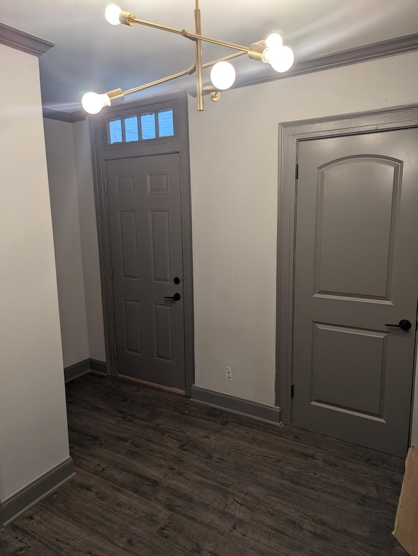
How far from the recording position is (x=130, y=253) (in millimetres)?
3520

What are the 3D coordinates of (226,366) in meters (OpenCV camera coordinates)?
(0.15, 0.73, 3.10)

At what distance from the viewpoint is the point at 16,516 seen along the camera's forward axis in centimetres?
208

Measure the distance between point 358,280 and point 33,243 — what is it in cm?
203

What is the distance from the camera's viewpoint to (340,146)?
96.0 inches

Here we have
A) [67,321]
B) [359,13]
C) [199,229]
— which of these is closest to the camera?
[359,13]

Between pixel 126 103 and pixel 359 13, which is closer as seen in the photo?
pixel 359 13

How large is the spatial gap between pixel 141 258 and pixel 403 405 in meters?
2.38

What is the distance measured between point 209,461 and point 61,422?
1.00 meters

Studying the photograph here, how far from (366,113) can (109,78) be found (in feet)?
5.91

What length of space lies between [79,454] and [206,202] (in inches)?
81.3

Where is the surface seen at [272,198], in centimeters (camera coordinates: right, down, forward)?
(45, -57, 269)

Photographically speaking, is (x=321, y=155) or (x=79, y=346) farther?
(x=79, y=346)

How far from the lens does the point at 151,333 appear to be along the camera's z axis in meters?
3.53

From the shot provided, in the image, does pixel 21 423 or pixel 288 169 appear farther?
pixel 288 169

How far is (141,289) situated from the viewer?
3514 mm

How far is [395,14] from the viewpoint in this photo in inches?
73.4

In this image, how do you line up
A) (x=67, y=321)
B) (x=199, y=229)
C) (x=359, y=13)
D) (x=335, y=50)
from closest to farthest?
(x=359, y=13) < (x=335, y=50) < (x=199, y=229) < (x=67, y=321)

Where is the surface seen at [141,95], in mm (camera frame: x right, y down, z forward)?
(-564, -1518, 3121)

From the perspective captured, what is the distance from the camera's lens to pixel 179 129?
119 inches

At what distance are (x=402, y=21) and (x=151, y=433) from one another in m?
3.03

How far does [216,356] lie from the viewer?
3.15 meters

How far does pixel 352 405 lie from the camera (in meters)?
2.64
